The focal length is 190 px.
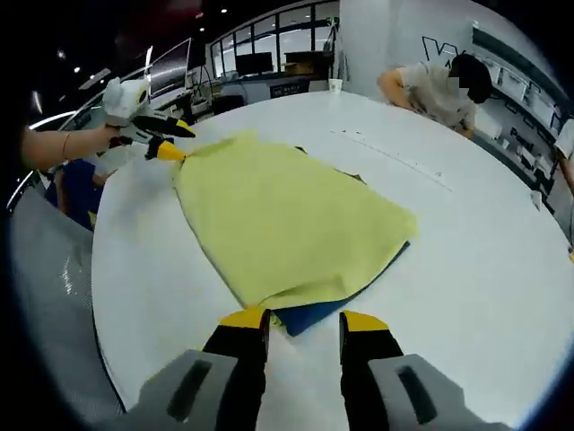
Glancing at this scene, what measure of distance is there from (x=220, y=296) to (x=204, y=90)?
4.78m

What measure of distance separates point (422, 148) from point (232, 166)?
436 mm

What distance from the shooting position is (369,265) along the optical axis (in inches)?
6.52

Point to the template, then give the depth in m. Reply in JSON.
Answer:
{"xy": [314, 309], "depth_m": 0.141}

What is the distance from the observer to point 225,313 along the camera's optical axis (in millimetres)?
145

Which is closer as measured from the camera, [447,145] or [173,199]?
[173,199]

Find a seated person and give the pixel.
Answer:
(440, 85)

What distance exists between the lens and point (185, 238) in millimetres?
202

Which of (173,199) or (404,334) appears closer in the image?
(404,334)

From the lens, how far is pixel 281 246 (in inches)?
7.49

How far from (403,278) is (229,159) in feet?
1.04

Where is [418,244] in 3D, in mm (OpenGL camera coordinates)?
(142, -23, -186)

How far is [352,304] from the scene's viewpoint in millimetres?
149

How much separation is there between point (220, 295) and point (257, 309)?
7.2 centimetres

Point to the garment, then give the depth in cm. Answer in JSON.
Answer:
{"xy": [287, 215], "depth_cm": 21.7}

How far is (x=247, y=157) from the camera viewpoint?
311mm

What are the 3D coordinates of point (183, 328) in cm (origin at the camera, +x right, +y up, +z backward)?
(-10.3, -9.4, -13.2)

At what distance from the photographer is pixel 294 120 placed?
463mm

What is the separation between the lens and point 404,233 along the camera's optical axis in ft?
0.62

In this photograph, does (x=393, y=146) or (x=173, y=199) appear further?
(x=393, y=146)
